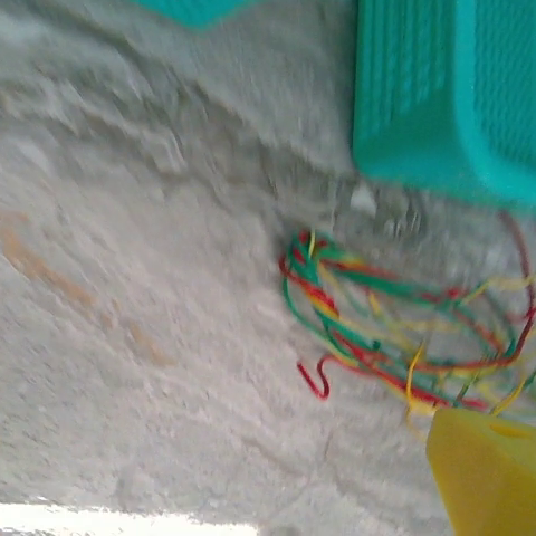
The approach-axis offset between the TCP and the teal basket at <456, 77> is 13 cm.
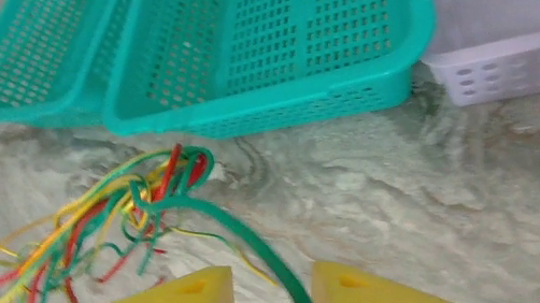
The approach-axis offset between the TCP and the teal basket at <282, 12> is 38 cm.
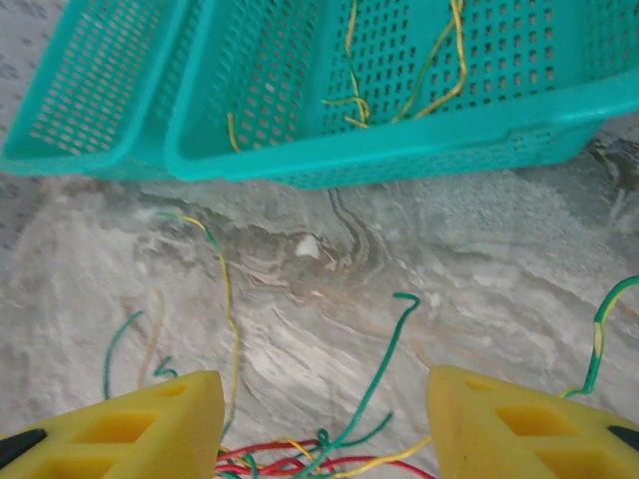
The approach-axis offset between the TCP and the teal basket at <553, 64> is 19 cm.
